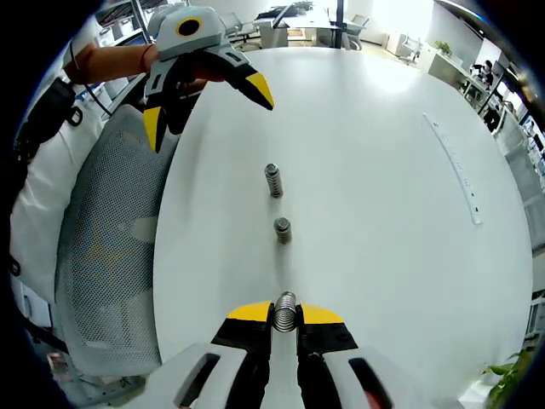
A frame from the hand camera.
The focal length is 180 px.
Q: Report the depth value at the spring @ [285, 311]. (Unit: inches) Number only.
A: 3.9
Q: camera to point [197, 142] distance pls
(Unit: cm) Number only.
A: 28.7
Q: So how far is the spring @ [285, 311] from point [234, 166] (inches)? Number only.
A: 8.7
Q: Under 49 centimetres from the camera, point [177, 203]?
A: Yes.
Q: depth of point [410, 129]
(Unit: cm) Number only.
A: 27.5
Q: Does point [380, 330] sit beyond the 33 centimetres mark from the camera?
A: No.
